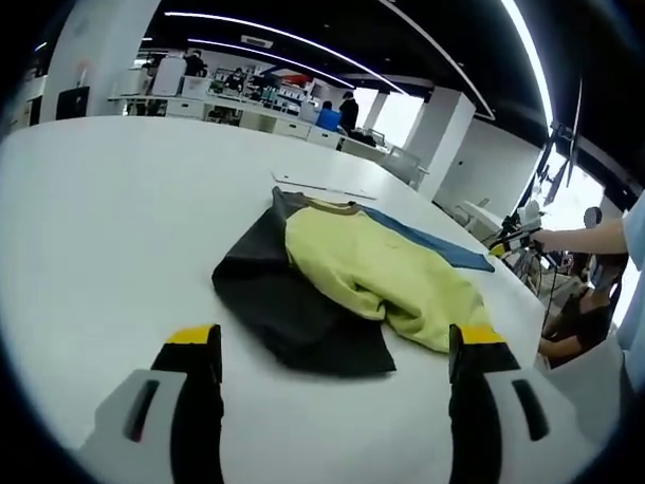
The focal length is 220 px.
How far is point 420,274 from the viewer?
32.7 centimetres

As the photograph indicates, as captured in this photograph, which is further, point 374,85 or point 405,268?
point 374,85

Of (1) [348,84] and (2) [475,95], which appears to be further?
(1) [348,84]

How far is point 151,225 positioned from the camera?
213mm

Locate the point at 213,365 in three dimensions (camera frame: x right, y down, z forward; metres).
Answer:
(-0.047, 0.053, 0.076)

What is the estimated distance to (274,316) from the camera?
6.97 inches

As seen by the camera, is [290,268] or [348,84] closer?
[290,268]

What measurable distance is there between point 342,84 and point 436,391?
24.647ft

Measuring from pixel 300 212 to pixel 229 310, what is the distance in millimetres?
217

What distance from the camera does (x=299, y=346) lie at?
16.1 cm

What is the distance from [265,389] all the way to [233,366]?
1.15 inches

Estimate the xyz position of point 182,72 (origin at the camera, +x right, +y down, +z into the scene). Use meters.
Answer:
(-1.351, -1.562, 1.309)

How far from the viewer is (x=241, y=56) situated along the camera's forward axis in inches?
167.72

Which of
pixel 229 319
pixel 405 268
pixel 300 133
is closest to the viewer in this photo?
pixel 229 319

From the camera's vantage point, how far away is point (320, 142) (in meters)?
2.385

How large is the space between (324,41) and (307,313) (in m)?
5.596

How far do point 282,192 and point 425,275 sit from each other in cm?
28.8

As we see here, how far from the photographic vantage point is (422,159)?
3.907 meters

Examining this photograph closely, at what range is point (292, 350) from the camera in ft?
0.514

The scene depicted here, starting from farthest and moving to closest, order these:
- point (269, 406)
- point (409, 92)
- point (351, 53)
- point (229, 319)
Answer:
point (409, 92), point (351, 53), point (229, 319), point (269, 406)

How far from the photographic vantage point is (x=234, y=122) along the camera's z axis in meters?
3.937

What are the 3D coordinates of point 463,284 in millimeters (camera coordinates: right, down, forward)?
(209, 66, 280)

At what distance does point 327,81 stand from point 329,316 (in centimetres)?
737.9
